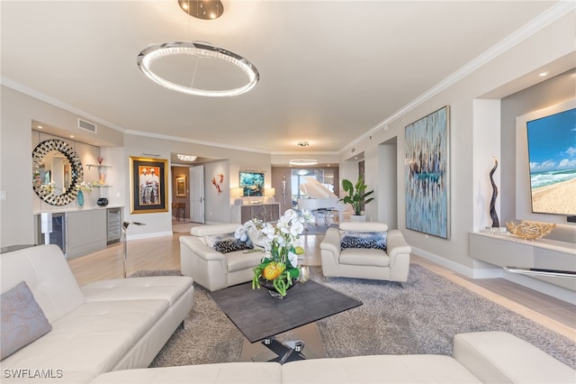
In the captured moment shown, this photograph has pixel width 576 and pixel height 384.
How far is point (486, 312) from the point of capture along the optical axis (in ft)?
8.55

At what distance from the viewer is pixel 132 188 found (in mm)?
7043

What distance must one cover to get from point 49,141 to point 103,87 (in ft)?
7.84

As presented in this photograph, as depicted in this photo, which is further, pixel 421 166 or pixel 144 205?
pixel 144 205

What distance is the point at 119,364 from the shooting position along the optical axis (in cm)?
138

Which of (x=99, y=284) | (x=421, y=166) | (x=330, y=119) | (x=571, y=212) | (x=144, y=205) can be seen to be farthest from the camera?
(x=144, y=205)

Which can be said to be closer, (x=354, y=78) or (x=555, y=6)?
(x=555, y=6)

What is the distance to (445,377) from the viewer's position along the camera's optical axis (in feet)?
3.62

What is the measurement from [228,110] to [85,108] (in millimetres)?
2877

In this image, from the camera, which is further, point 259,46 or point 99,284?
point 259,46

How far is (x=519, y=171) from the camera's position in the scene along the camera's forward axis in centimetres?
339

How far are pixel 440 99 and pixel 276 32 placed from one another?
309 cm

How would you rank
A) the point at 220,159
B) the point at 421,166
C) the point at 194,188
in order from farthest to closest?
the point at 194,188
the point at 220,159
the point at 421,166

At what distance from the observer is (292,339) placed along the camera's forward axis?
2.19m

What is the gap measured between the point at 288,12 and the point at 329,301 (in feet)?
8.53

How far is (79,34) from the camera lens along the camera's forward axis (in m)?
2.77

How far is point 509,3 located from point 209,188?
9676 mm

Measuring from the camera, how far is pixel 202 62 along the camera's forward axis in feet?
11.0

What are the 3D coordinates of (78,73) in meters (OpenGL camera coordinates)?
(-3.02, 1.71, -3.68)

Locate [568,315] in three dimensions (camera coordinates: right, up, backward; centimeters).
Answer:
(277, -122, -252)

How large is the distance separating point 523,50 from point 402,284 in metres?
3.09

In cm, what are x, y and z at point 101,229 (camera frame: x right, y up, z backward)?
(-441, -88, -602)

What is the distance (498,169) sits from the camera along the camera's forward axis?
143 inches
